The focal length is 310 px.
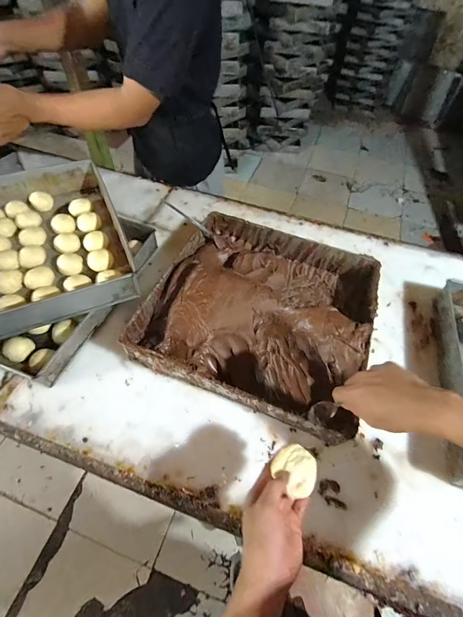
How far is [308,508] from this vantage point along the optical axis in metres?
0.466

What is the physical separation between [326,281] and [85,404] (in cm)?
56.2

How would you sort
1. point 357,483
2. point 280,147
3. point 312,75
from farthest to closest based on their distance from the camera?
point 280,147
point 312,75
point 357,483

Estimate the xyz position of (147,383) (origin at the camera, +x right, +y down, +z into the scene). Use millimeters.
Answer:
(-154, 136, 573)

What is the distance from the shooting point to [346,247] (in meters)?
0.808

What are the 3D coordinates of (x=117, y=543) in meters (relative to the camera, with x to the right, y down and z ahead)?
(-0.413, 0.852, 1.136)

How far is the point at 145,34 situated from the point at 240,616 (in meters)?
0.934

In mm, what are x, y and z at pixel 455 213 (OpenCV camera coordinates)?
(1511, -638, 2111)

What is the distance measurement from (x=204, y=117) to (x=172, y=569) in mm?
1467

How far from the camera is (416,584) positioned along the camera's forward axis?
0.427m

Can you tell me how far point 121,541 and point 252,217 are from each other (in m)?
1.220

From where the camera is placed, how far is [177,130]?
32.49 inches

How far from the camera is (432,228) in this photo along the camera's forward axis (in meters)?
2.083

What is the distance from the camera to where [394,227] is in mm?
2218

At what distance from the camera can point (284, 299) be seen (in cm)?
69.8

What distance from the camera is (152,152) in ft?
3.072

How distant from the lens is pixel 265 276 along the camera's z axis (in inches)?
28.40

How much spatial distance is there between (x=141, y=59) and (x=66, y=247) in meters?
0.443

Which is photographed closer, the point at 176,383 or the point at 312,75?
the point at 176,383

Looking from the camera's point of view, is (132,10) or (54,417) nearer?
(54,417)

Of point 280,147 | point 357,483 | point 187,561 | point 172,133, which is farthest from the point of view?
point 280,147

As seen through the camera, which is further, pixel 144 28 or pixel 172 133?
pixel 172 133

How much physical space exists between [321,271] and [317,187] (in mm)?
1857
